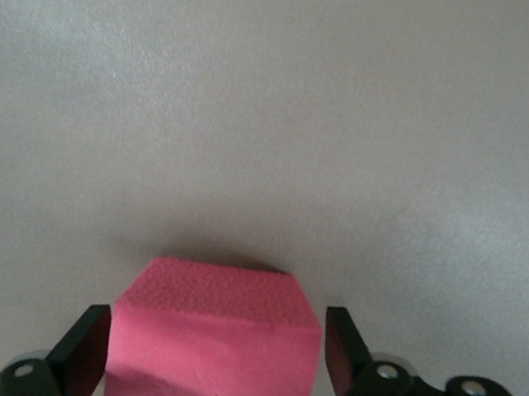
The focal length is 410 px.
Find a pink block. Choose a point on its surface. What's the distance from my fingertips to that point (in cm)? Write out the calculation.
Where the fingertips would meet: pixel (218, 337), depth ≈ 16.4 cm
Pink block: pixel (213, 347), depth ≈ 12.1 cm
Forward = object depth − fingertip depth = 12.1 − 16.4 = -4.3 cm
Right of the fingertips ≈ 0.1 cm
Down from the fingertips ≈ -1.3 cm
Total distance = √(forward² + right² + down²) = √((-4.3)² + 0.1² + (-1.3)²) = 4.5 cm
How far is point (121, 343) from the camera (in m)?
0.116
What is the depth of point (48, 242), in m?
0.172
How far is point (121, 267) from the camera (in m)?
0.174
